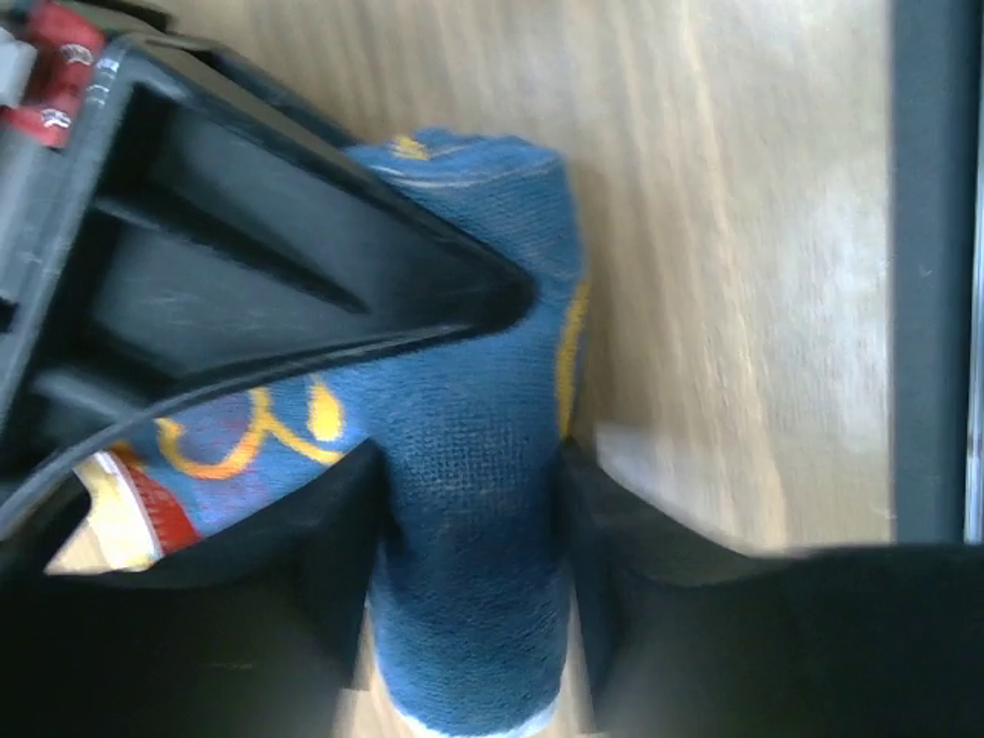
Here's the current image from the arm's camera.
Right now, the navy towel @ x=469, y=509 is 27 millimetres from the gripper tips.
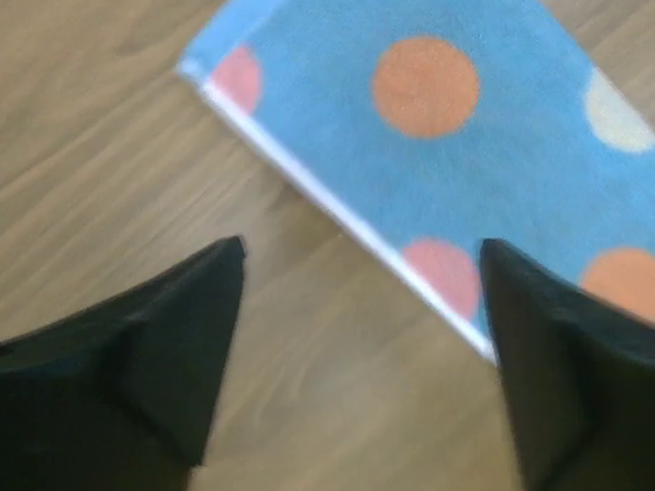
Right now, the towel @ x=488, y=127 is 118 millimetres from the gripper tips.
